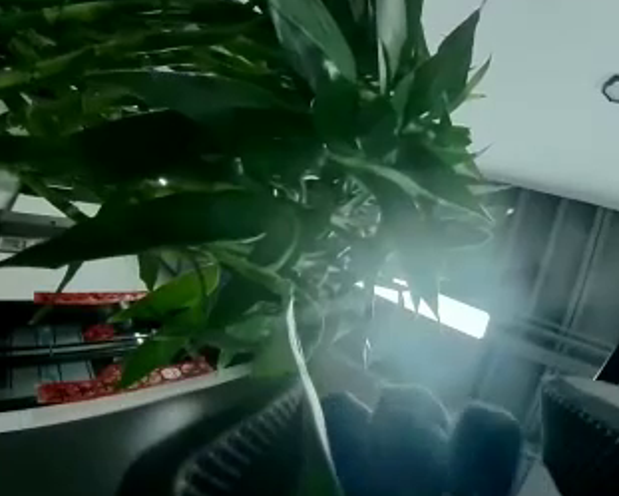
Point (548, 156) — depth? I need it in m.

It's 0.91 m away.

quick q: point (588, 267) under 3 m from the cam?

yes

From where this photo was taken, how far away is point (484, 373)? I need it in m.

The depth is 1.88 m.

What's the z-distance of point (568, 257) from the camera? I need it in m.

1.48 m, roughly.

Depth of point (508, 305) from the viewer? I need it in m.

The depth is 1.78 m.

How far is point (510, 329) from me, looking through this camera? I need it in m.

Looks like 1.74 m.

